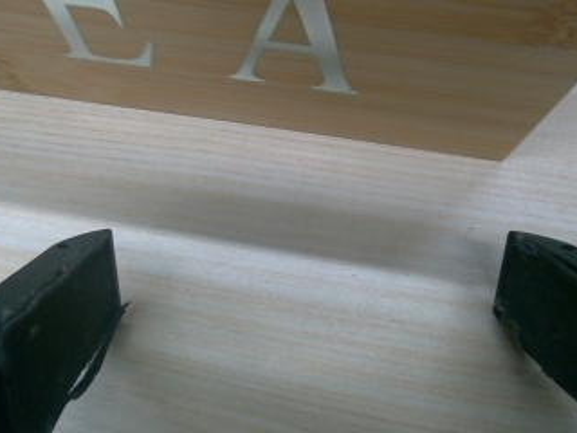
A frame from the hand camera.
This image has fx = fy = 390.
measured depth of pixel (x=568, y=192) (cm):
11
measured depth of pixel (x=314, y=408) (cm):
9
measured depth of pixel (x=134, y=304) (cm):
9
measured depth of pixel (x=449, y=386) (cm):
9
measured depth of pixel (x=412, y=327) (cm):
9
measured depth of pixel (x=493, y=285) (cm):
10
